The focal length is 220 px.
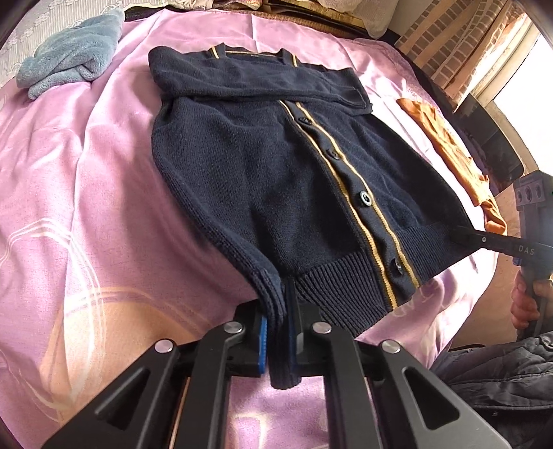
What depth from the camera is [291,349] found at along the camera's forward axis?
72mm

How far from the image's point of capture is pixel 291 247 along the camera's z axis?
0.516 feet

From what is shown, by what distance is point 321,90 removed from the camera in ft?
0.929

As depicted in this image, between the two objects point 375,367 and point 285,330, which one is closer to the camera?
point 375,367

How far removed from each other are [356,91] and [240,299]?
0.351m

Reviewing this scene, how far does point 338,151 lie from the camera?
0.211 meters

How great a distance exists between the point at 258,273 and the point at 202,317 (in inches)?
2.13

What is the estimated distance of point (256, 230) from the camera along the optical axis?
163 millimetres

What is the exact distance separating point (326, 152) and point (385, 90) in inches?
16.89

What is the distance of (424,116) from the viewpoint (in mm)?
402

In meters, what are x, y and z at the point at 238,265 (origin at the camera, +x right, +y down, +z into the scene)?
(-0.019, 0.020, 0.108)

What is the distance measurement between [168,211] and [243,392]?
0.429 ft

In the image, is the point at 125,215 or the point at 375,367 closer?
the point at 375,367

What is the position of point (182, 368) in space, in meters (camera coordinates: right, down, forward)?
(-0.033, 0.051, 0.061)

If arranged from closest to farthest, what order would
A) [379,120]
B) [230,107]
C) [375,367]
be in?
[375,367], [230,107], [379,120]

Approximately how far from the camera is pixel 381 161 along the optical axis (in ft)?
0.840

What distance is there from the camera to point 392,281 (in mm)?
149

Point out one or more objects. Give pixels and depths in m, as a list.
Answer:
- navy cardigan [279,181]: 0.185 m
